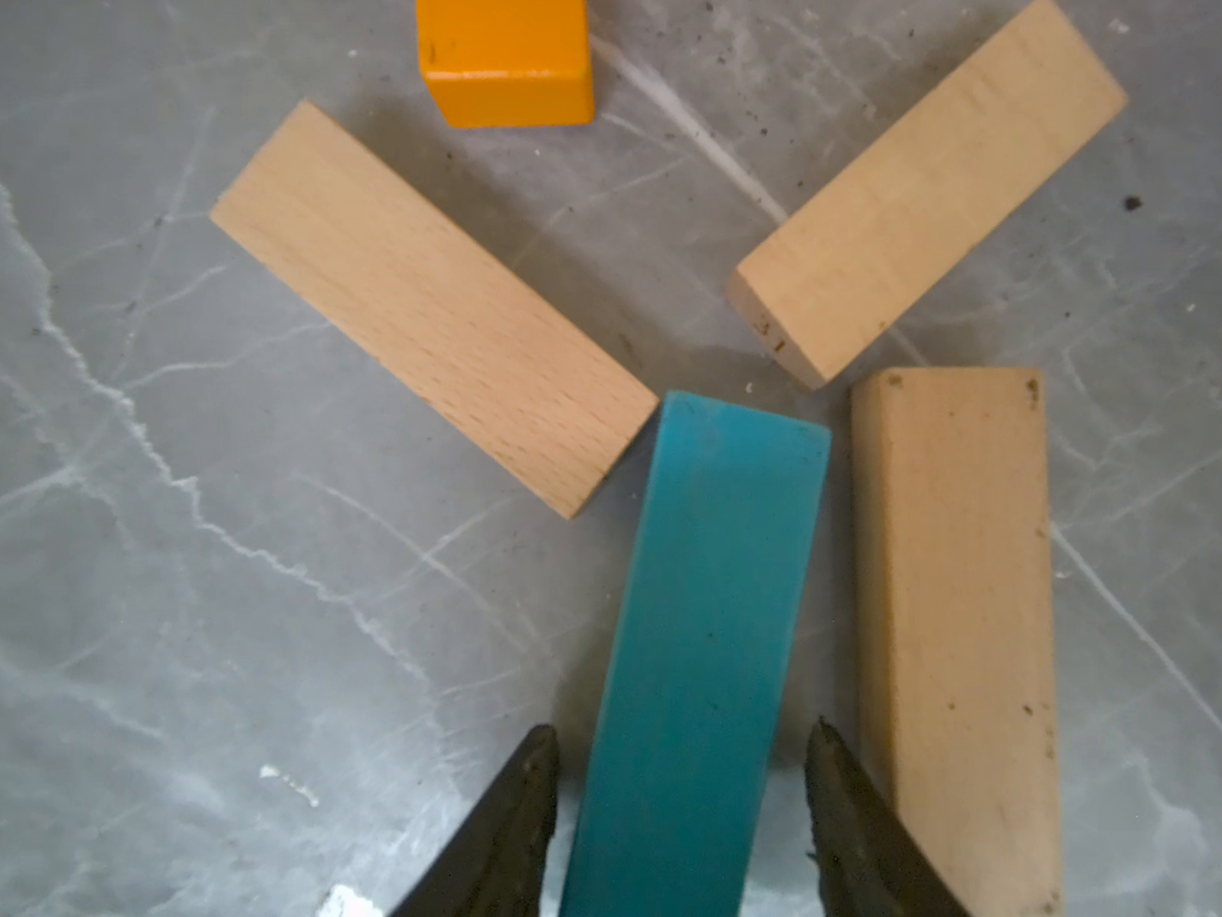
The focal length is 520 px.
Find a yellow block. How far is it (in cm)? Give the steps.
Pixel: (501, 50)
Edge pixels: (420, 63), (589, 58)
Size in the image = √((589 − 420)² + (63 − 58)²) = 169 px
Actual size ≈ 2.9 cm
Depth = focal length × actual size ÷ size in the image = 520 × 2.9 ÷ 169 = 8.9 cm
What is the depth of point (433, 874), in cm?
6.3
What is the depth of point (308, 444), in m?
0.100
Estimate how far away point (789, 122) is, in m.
0.107
